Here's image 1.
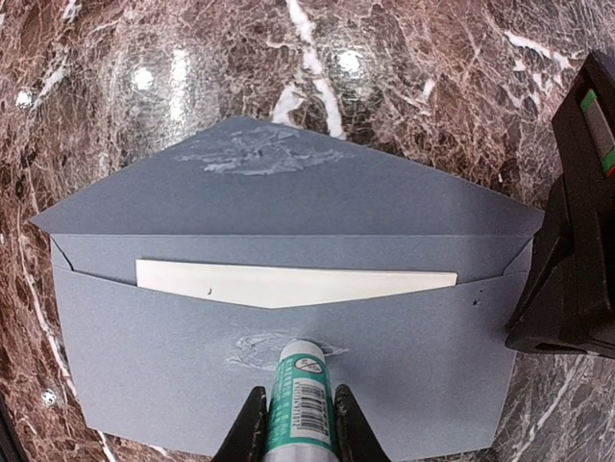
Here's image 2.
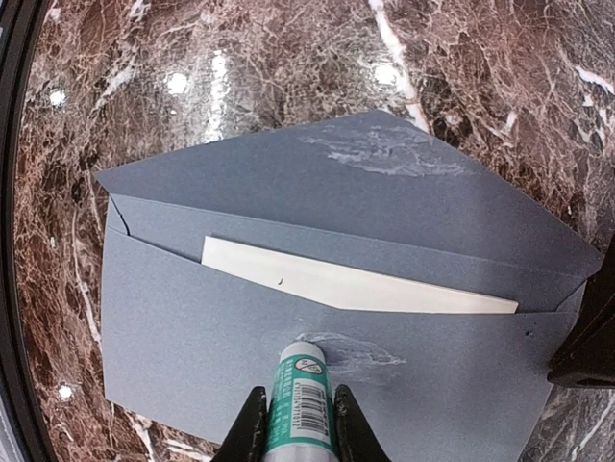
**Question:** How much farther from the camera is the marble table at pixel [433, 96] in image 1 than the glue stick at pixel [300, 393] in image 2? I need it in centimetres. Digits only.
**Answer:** 2.9

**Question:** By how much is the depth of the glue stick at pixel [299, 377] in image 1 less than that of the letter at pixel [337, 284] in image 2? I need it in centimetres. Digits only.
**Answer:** 2.7

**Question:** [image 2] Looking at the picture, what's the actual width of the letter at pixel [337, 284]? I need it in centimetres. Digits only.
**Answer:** 1.5

